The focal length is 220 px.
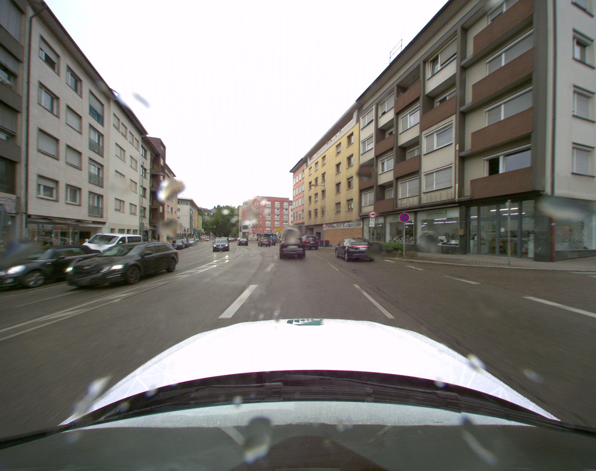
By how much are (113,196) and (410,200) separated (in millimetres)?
29567

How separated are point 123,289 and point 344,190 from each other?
26.3 meters

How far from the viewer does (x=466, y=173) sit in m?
14.6

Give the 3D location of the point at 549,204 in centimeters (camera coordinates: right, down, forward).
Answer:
(1214, -142, 1095)

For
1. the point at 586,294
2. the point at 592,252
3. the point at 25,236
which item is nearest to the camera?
the point at 586,294

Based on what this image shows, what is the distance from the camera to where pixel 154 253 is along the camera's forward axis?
881 centimetres

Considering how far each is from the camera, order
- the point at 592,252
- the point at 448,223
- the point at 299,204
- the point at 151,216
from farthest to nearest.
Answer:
the point at 299,204 > the point at 151,216 > the point at 448,223 > the point at 592,252

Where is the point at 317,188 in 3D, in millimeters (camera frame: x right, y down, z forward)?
(2689, -7785, 38917)

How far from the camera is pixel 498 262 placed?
10.7m

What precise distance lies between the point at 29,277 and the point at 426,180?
2182 centimetres

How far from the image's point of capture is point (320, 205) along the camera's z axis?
122 ft

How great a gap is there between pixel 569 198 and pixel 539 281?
8.67 metres

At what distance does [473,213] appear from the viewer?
58.3ft

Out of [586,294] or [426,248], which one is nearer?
[586,294]

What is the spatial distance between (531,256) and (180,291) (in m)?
16.3

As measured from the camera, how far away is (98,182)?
68.8 ft

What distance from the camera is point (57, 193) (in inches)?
622

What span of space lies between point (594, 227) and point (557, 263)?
7.37 metres

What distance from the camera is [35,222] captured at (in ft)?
46.7

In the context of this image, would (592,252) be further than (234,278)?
Yes

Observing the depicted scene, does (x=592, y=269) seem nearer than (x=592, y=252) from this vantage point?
Yes

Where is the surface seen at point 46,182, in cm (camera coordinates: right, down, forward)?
(-1703, -338, 1483)

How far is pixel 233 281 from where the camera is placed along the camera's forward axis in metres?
7.71
